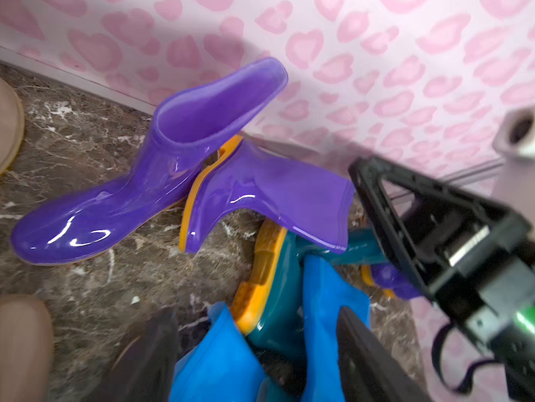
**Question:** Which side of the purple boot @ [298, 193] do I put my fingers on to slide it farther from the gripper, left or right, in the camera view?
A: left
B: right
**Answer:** A

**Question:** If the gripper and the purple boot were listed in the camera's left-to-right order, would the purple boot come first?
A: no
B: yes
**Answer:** A

